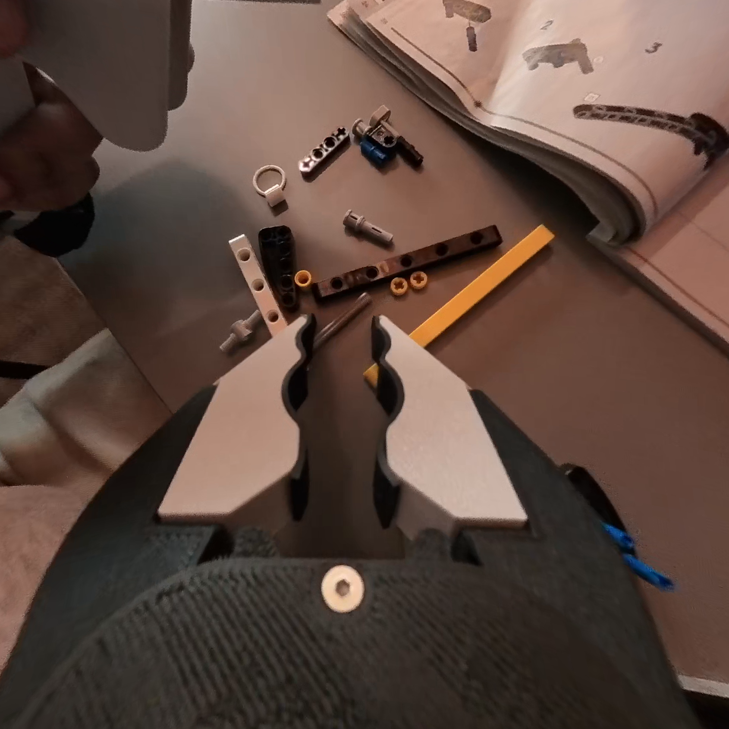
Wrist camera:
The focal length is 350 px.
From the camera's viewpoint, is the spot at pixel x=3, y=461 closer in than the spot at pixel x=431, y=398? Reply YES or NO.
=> NO.
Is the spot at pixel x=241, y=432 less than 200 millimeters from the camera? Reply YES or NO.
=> YES.
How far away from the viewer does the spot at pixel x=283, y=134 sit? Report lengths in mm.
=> 169 millimeters.
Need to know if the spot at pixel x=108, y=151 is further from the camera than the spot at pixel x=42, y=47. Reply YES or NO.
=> YES.
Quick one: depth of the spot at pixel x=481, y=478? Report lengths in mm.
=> 73 millimeters.
